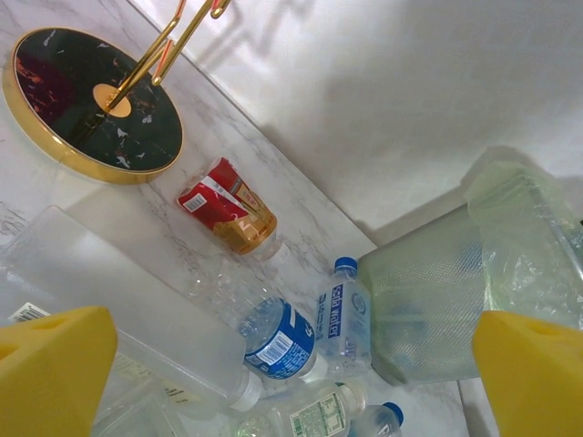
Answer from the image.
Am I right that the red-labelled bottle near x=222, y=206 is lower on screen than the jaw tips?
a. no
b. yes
a. no

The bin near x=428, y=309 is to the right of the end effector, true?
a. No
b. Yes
b. Yes

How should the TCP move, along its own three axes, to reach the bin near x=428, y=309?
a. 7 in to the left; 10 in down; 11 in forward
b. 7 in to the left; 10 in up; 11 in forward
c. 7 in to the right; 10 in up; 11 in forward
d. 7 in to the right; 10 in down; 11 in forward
d. 7 in to the right; 10 in down; 11 in forward

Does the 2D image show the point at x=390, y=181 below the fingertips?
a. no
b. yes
a. no

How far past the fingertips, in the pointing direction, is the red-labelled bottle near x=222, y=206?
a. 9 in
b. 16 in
a. 9 in

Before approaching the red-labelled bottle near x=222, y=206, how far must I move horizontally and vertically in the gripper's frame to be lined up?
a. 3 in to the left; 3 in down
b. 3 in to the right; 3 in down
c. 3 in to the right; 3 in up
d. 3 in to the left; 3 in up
a. 3 in to the left; 3 in down

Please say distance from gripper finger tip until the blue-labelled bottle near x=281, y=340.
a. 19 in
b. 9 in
b. 9 in

